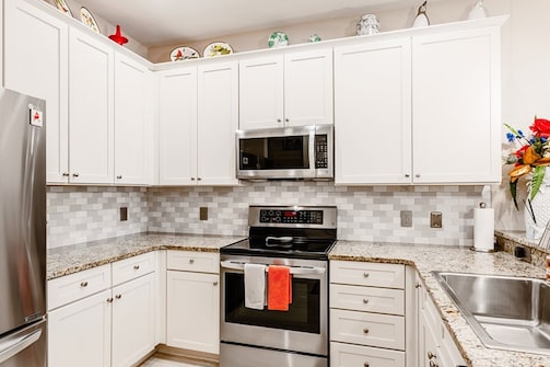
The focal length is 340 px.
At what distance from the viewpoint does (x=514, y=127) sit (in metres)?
2.38

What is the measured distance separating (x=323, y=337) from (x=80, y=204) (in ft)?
6.63

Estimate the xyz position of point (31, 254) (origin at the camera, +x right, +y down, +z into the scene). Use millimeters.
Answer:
(-1077, 314, 1483)

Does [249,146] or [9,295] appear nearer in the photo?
[9,295]

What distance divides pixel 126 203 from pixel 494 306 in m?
2.80

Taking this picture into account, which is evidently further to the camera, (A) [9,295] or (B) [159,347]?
(B) [159,347]

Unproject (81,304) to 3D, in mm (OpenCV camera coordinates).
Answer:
(-1077, 670, 1864)

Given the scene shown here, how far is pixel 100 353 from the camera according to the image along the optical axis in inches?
78.5

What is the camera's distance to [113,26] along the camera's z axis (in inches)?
113

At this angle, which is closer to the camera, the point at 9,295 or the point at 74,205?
the point at 9,295

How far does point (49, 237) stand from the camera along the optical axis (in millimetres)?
2294

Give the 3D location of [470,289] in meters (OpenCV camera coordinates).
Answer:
(0.94, 0.51, 1.61)

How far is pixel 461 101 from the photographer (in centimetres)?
221

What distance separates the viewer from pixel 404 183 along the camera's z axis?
2326mm

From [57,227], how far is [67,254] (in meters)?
0.32

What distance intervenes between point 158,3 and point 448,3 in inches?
85.1

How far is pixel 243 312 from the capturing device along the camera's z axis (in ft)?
7.58

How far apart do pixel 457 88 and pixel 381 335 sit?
1663mm

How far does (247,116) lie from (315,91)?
555 mm

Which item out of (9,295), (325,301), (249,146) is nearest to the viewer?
(9,295)

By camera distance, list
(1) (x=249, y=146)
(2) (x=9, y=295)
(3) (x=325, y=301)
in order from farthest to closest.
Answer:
(1) (x=249, y=146) > (3) (x=325, y=301) > (2) (x=9, y=295)

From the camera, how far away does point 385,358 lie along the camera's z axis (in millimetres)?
2083

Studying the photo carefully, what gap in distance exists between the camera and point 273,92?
8.48 ft
